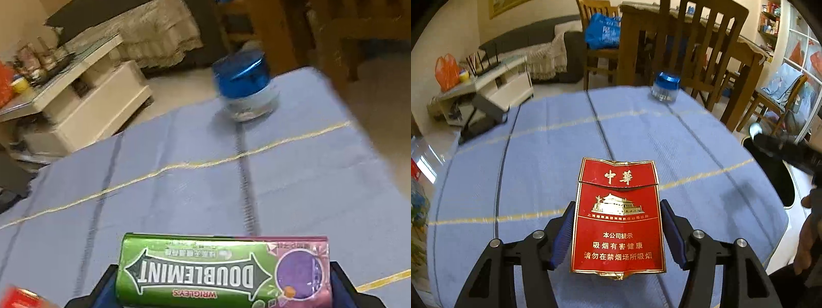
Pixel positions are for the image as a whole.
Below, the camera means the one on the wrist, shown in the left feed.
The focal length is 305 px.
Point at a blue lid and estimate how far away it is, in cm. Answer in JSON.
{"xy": [244, 86], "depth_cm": 30.0}
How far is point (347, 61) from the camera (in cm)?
109.2
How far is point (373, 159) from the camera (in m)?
0.231
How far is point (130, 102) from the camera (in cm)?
152.1
